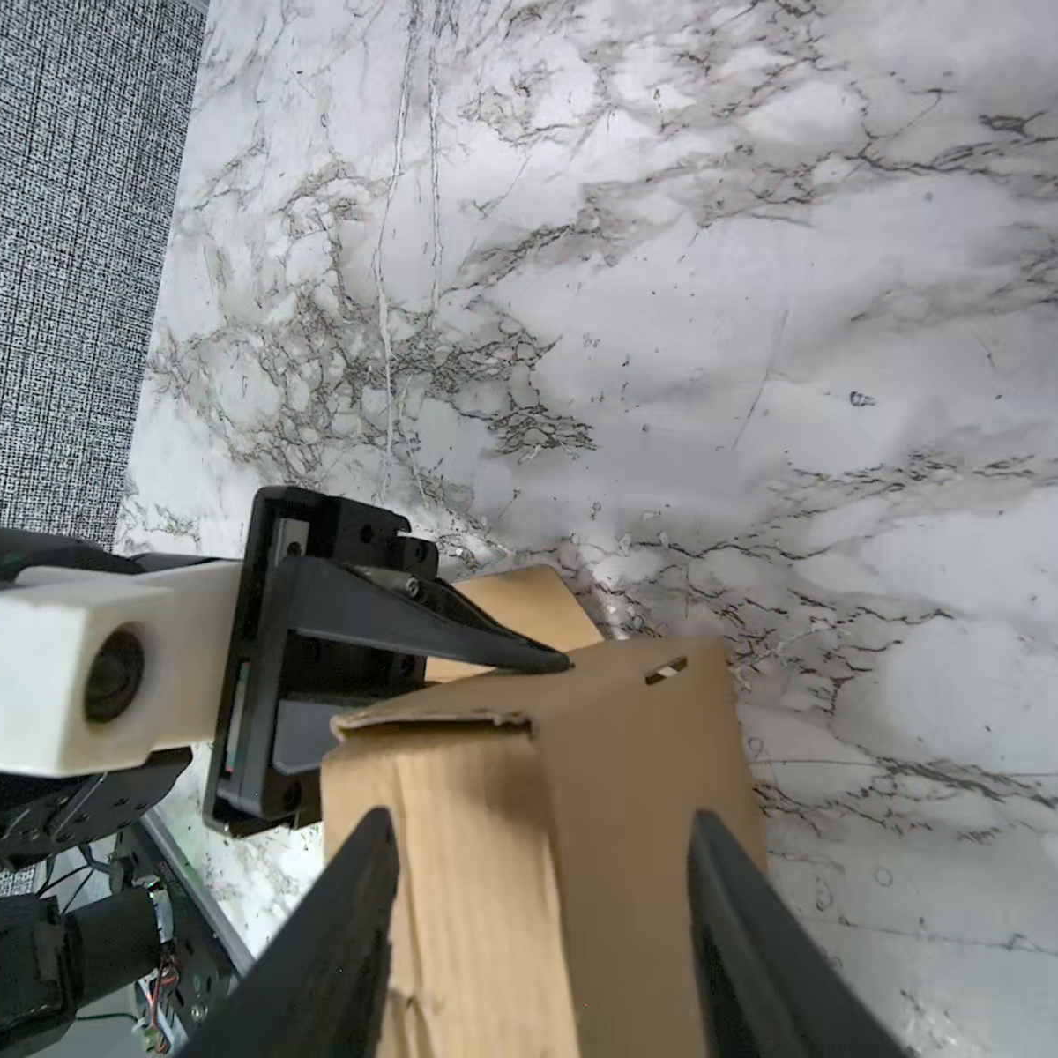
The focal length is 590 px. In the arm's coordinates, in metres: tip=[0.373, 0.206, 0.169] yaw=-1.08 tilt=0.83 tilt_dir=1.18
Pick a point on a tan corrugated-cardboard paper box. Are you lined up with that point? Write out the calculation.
Tan corrugated-cardboard paper box: pixel (542, 784)
Going straight down, the gripper lands at: (792, 711)
Gap right in the picture ≈ -0.012 m
Gap up in the picture ≈ 0.005 m (measured parallel to the ground, though from here the point appears below the landing spot)
Picture right, in the arm's axes = (cos(yaw), sin(yaw)) = (cos(-1.08), sin(-1.08)) = (0.471, -0.882)
Picture up, in the arm's axes = (-sin(yaw), cos(yaw)) = (0.882, 0.471)
Move = gap right × picture right + gap up × picture up = -0.012 × (0.471, -0.882) + 0.005 × (0.882, 0.471) = (-0.001, 0.013) m
Target = tip + move = (0.373, 0.206) + (-0.001, 0.013) = (0.372, 0.219) m
Length of the move = √((-0.001)² + 0.013²) = 0.013 m
Lined up (within 0.02 m)? 0.013 < 0.02, so yes
